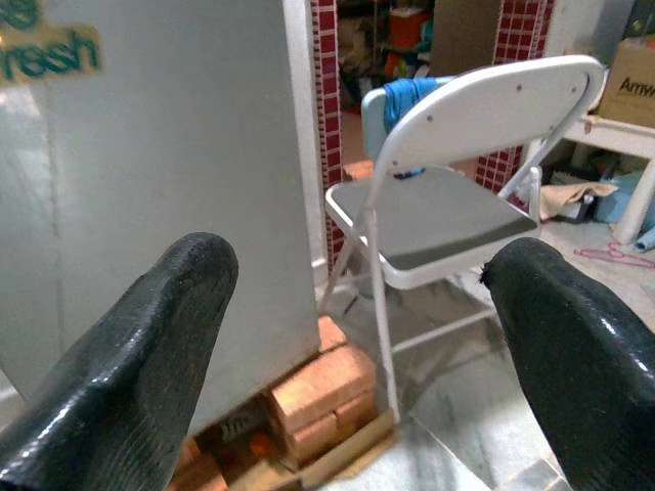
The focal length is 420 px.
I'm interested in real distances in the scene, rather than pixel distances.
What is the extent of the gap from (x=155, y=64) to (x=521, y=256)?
484 millimetres

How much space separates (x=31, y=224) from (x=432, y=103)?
0.529 metres

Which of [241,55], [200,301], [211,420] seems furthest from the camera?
[211,420]

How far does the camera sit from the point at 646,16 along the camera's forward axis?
151.4 cm

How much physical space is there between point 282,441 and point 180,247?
2.959 feet

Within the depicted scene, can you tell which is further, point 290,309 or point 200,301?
point 290,309

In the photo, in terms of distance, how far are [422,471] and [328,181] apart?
30.43 inches

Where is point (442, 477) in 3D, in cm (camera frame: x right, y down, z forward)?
(24.1, 48.9, 83.8)

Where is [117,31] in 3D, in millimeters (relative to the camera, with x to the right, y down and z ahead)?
(-219, -220, 424)

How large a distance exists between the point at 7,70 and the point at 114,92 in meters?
0.092

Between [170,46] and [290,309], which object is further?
[290,309]

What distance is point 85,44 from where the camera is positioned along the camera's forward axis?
16.21 inches

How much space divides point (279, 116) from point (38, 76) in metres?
0.289

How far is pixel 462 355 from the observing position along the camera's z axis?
1086 millimetres

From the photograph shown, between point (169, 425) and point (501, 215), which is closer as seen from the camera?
point (169, 425)

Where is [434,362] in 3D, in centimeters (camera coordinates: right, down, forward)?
(28.6, 32.1, 107.5)

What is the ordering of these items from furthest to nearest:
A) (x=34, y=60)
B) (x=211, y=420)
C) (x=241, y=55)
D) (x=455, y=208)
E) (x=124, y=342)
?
1. (x=455, y=208)
2. (x=211, y=420)
3. (x=241, y=55)
4. (x=34, y=60)
5. (x=124, y=342)

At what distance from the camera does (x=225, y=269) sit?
97 mm

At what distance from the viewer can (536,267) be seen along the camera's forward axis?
0.084 m

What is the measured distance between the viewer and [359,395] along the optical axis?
33.84 inches

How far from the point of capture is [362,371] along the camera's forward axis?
0.848 metres

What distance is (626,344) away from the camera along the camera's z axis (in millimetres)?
61

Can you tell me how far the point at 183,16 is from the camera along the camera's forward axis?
45.9cm
